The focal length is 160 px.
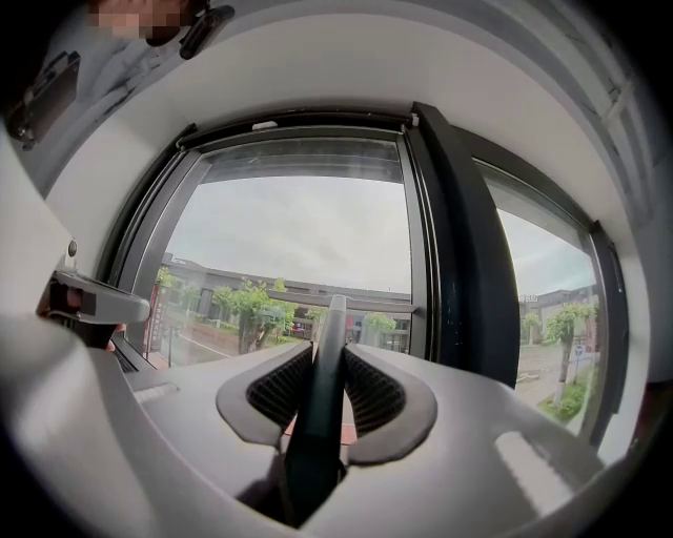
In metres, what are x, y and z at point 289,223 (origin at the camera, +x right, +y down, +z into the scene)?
(-0.102, -0.098, 0.359)

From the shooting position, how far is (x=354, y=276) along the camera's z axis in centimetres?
30.4

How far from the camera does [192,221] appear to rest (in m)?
0.398

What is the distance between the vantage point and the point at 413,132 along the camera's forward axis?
30.6 centimetres

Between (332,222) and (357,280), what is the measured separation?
0.141m

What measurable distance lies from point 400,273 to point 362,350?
232mm

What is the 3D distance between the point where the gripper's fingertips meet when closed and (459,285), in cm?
18.8

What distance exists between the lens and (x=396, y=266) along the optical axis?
29.6 cm

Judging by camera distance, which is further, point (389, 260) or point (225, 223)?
point (225, 223)

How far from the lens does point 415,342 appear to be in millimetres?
219

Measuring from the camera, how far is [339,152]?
41.0 centimetres

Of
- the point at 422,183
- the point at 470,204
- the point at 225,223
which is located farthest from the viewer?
the point at 225,223

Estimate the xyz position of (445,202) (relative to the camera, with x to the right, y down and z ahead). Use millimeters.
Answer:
(184, -103, 219)

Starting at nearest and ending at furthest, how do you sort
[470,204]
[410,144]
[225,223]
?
[470,204]
[410,144]
[225,223]

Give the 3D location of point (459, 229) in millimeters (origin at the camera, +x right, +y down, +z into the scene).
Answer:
(183, -51, 193)

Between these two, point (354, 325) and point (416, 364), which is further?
point (354, 325)

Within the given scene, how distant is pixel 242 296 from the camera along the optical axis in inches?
12.37

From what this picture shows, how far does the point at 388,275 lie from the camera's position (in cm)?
29.4

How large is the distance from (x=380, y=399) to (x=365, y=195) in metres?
0.380

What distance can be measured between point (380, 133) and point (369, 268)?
1.385ft

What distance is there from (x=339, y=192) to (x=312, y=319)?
296 millimetres

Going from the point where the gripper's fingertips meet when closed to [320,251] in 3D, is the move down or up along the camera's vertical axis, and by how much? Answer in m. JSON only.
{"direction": "up", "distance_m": 0.080}

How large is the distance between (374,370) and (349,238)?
0.285m

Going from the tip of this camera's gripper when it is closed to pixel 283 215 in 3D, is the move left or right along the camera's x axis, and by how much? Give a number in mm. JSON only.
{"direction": "left", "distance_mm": 114}

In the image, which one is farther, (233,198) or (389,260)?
(233,198)

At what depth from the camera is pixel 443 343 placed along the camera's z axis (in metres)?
0.160

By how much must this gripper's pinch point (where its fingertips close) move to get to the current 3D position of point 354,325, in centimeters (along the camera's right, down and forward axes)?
(4.6, 5.6, 16.7)
